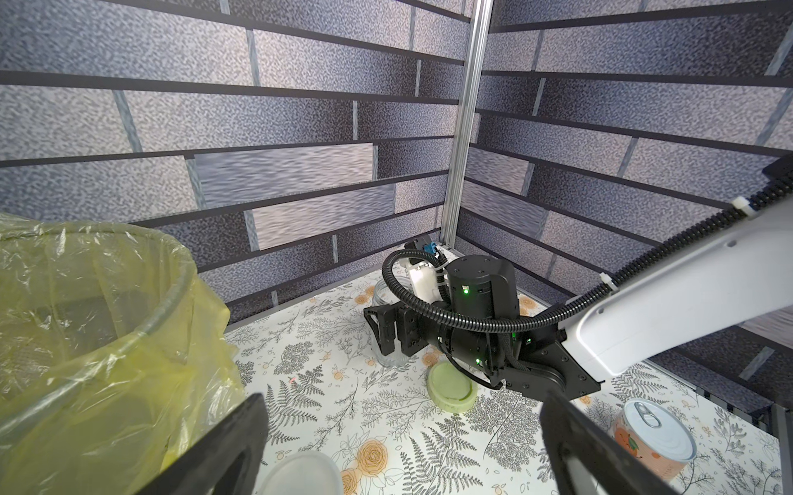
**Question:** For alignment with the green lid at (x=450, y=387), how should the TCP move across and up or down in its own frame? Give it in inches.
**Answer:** Right 3.1 in, then down 12.0 in

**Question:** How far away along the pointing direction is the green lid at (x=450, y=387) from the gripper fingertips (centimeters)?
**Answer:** 24.1 cm

